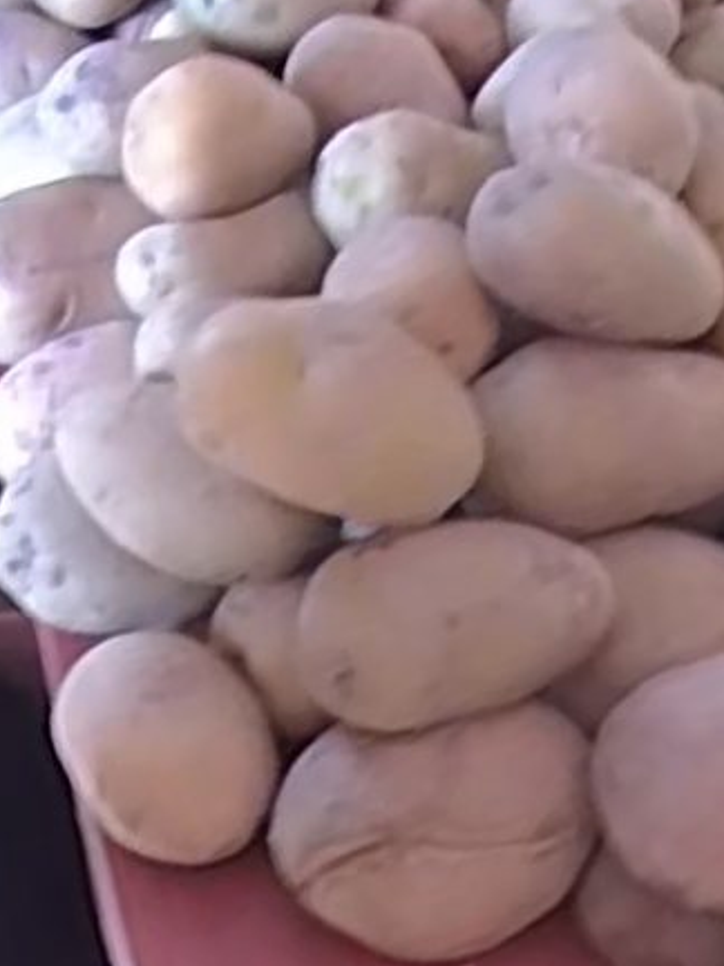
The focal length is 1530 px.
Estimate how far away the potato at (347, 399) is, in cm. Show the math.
Edge pixels: (194, 333), (477, 480)
Real size ≈ 8.1 cm
Size in pixels = sqrt((477 - 194)^2 + (480 - 333)^2) = 319 px
Distance = focal length * real size / size in pixels = 1530 * 8.1 / 319 = 38.8 cm
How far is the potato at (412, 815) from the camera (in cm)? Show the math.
Edge pixels: (267, 831), (595, 831)
Real size ≈ 8.2 cm
Size in pixels = 595 - 267 = 328 px
Distance = focal length * real size / size in pixels = 1530 * 8.2 / 328 = 38.2 cm
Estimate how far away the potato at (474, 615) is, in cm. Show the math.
Edge pixels: (296, 657), (612, 585)
Real size ≈ 8.2 cm
Size in pixels = sqrt((612 - 296)^2 + (657 - 585)^2) = 324 px
Distance = focal length * real size / size in pixels = 1530 * 8.2 / 324 = 38.7 cm
